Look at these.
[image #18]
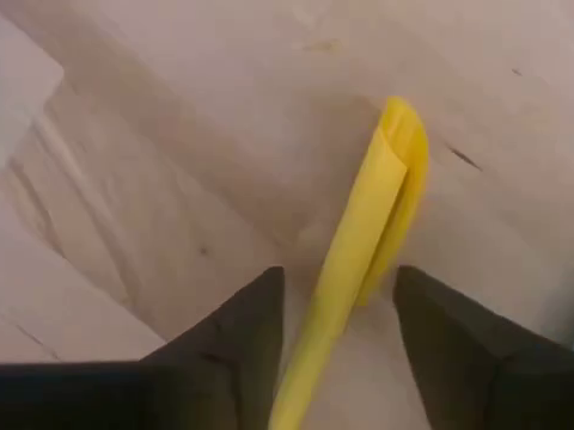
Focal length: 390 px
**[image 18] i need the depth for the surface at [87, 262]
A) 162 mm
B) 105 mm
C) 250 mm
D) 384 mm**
B

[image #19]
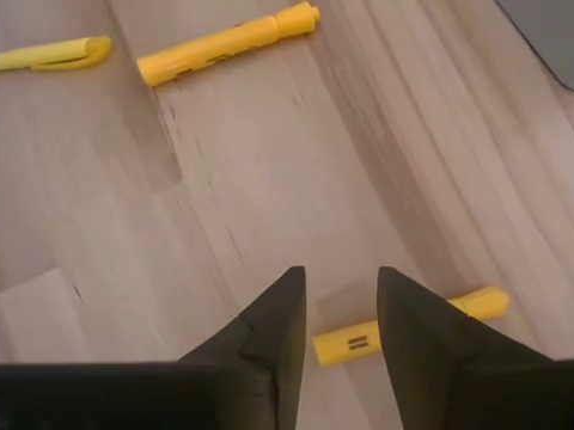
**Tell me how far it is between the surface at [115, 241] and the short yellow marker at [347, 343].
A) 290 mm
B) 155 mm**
B

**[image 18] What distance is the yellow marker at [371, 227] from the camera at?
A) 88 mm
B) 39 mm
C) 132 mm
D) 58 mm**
A

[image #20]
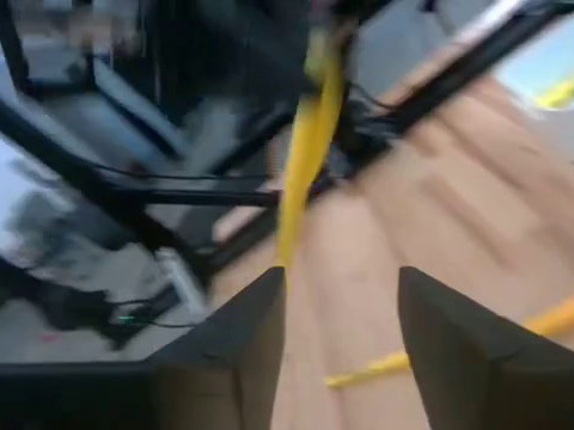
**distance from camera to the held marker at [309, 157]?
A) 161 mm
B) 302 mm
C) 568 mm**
A

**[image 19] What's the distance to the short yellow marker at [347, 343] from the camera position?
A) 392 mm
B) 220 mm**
B

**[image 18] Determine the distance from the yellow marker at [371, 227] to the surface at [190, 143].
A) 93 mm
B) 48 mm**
B

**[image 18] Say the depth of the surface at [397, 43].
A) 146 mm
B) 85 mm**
B

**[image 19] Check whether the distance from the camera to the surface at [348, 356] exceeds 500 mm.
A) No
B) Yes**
A

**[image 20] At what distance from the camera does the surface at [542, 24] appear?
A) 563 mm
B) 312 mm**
A

